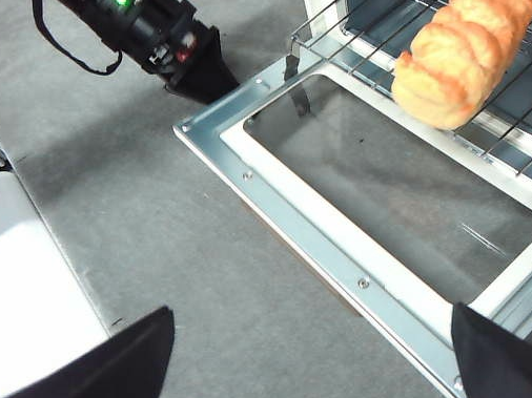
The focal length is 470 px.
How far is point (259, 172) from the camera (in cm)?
35.1
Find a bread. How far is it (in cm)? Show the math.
Pixel: (462, 55)
Edge pixels: (430, 23), (501, 75)
Span in pixels = sqrt((501 - 430)^2 + (75 - 23)^2) = 88 px
Physical span ≈ 5.3 cm
Depth = focal length * physical span / span in pixels = 470 * 5.3 / 88 = 28.3 cm
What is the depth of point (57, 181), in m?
0.442
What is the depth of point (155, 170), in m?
0.429
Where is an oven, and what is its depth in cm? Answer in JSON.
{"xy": [416, 218], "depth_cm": 36.0}
